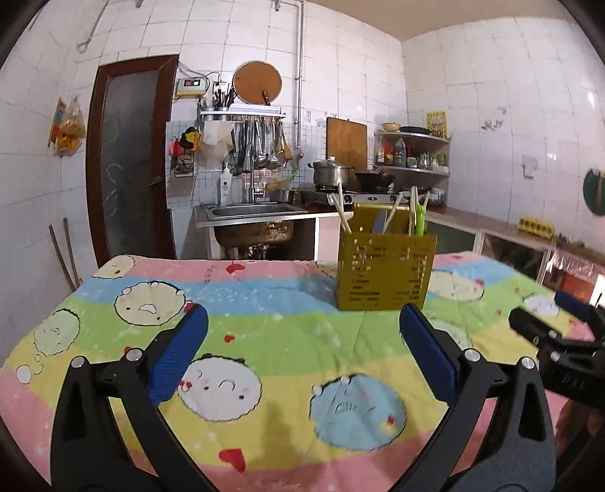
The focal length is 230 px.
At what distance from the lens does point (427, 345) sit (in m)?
0.078

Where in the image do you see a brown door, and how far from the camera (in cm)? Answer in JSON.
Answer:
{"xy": [129, 163], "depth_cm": 119.3}

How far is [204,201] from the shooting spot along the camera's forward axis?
1495mm

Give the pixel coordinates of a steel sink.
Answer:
[253, 214]

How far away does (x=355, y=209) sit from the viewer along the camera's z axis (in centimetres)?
39.4

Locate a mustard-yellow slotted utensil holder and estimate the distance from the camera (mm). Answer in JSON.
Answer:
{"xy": [386, 271], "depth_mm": 342}

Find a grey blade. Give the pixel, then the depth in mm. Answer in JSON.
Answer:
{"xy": [379, 223], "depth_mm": 397}

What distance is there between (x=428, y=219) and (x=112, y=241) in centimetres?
232.3

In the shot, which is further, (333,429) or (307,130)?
(307,130)

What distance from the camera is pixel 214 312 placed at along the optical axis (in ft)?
1.094

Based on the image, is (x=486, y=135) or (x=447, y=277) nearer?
(x=447, y=277)

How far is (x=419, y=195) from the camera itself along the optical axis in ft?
6.564

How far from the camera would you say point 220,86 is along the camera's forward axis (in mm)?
1273

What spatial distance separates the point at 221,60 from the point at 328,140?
1.078m

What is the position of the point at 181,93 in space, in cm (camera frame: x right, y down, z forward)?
(-80.5, -97.8, 117.1)

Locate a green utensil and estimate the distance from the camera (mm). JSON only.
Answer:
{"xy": [421, 221], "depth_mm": 374}

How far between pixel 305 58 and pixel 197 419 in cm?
214.0

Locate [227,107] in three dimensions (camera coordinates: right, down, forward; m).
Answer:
(-0.501, -0.885, 1.315)

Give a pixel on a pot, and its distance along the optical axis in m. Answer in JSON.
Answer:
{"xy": [329, 174], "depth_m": 1.444}

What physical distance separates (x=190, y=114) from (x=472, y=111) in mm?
2325

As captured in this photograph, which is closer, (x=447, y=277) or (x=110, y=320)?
(x=110, y=320)

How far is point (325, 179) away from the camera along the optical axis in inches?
57.58

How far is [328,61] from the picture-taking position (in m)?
1.585
